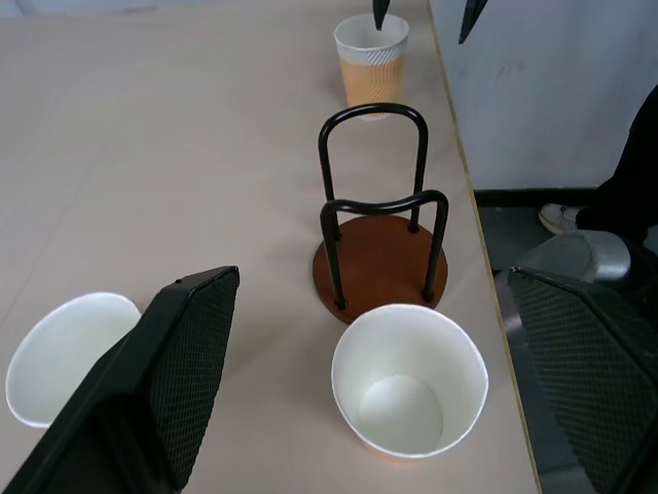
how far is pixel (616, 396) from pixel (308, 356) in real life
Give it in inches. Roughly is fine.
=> 9
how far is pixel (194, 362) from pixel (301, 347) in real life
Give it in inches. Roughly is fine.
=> 9
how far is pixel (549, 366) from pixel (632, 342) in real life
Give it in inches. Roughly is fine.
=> 1
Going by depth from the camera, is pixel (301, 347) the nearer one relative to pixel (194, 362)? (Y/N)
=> N.
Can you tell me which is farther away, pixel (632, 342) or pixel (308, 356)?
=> pixel (308, 356)
